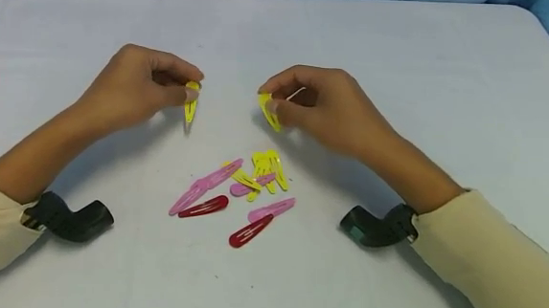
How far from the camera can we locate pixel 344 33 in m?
0.581

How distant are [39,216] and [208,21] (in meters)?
0.341

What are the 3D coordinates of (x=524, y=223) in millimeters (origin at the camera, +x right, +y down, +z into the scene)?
(228, 67, 467)

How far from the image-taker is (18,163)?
12.50 inches

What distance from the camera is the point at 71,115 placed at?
0.340 m

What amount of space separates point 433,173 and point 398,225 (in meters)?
0.058

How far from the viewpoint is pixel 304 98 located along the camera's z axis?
18.05 inches

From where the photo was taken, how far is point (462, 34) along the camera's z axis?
605 mm

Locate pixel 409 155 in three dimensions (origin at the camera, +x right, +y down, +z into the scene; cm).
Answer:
(10.6, -0.1, 38.3)

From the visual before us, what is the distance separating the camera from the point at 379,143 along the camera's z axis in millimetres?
379

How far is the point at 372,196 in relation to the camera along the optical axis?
45.8 cm

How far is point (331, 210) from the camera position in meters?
0.440

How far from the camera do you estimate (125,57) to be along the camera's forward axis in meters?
0.368

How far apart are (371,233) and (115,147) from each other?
0.254 meters

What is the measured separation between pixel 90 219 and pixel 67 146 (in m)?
0.071

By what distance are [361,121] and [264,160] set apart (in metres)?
0.112

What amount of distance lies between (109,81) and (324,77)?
7.35 inches

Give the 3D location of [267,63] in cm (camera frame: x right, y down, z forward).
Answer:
(-0.8, -12.0, 53.1)
